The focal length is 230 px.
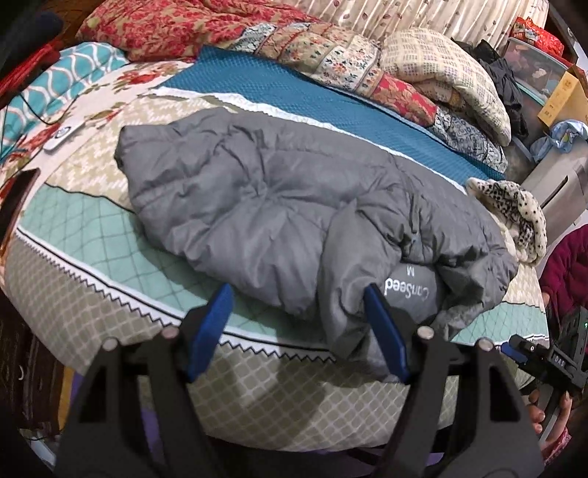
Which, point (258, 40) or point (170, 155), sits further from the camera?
point (258, 40)

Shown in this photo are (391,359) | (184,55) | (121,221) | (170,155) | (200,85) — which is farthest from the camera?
(184,55)

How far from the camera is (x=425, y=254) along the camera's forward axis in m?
0.16

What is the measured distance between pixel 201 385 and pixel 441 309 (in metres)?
0.21

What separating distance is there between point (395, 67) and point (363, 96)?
9.26 inches

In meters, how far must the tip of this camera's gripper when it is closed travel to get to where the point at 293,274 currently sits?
0.01

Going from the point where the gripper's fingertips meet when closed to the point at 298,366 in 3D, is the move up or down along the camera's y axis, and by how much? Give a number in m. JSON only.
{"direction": "down", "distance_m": 0.073}

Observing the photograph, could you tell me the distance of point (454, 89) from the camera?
53.5 cm

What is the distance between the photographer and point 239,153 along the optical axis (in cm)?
16.8

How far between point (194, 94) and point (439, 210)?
0.47m

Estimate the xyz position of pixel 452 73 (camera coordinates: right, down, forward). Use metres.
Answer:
(0.523, -0.543, 0.484)

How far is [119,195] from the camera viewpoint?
18.8cm

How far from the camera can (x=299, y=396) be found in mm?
147

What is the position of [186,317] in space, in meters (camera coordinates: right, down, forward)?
(-0.045, 0.034, 0.080)

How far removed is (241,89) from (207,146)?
0.37 metres

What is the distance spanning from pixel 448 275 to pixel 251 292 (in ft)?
0.52

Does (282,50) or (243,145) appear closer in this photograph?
(243,145)

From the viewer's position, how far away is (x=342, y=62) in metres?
0.52

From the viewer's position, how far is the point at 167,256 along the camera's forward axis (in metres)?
0.18

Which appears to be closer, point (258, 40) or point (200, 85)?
point (200, 85)

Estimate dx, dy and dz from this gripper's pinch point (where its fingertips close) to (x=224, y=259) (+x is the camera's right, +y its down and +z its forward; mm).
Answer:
(-45, -19, 4)

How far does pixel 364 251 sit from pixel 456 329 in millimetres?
110

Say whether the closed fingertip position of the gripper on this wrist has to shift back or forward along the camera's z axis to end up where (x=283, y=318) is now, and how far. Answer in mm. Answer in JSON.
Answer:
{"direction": "forward", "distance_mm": 54}

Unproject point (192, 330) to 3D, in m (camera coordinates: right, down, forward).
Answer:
(-0.039, 0.036, 0.073)

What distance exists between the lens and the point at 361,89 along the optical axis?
55.3 centimetres

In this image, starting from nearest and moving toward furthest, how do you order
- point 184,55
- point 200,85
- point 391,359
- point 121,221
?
point 391,359 < point 121,221 < point 200,85 < point 184,55

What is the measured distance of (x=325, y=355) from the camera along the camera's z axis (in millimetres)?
174
